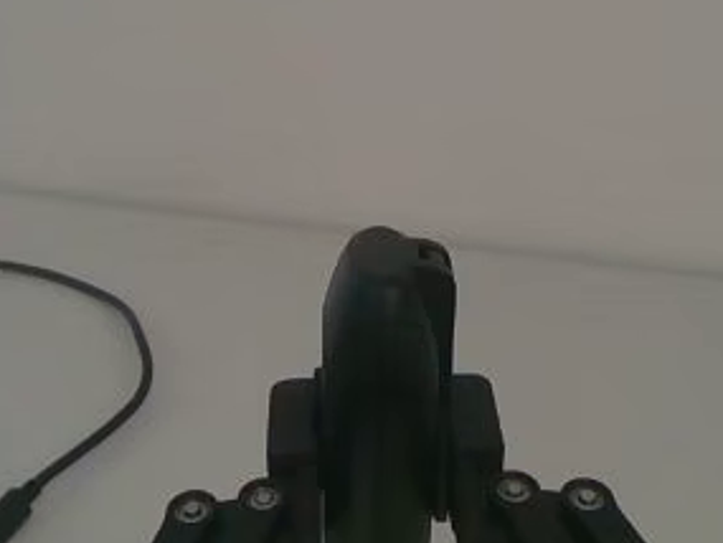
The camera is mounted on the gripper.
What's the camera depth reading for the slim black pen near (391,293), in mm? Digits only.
153
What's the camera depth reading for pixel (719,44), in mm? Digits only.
493
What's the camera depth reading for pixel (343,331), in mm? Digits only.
156
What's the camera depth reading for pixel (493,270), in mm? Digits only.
475
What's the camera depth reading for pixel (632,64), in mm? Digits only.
506
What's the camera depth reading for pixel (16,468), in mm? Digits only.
352
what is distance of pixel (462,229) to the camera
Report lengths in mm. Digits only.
568
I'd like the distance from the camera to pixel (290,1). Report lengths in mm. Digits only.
524
